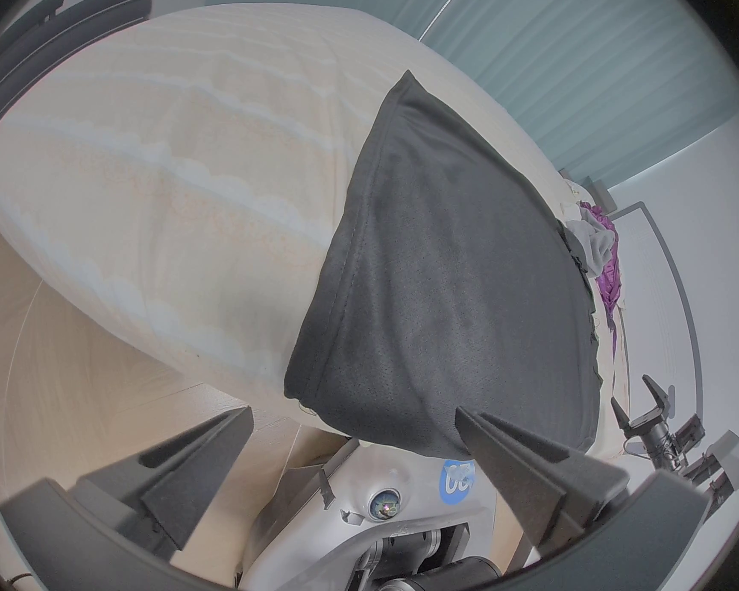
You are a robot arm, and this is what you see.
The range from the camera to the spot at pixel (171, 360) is 0.084 metres.
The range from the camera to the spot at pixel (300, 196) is 0.119 metres.
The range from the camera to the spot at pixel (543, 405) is 0.184 metres.
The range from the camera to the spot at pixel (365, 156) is 0.155 metres.
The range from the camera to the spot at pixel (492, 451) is 0.061 metres.
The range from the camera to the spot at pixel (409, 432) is 0.109 metres.
